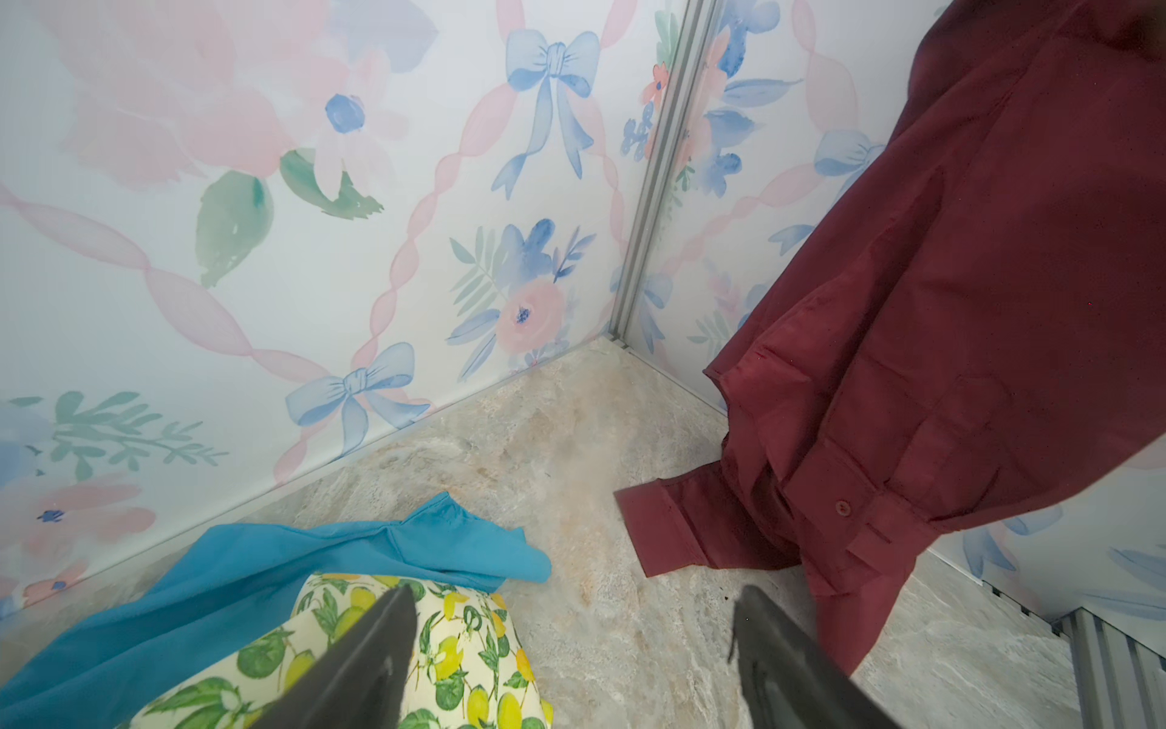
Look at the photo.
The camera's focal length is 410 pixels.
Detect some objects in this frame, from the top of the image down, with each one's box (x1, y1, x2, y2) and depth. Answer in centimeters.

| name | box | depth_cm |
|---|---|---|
| blue cloth | [0, 493, 551, 729] | 31.4 |
| lemon print cloth | [121, 574, 553, 729] | 29.0 |

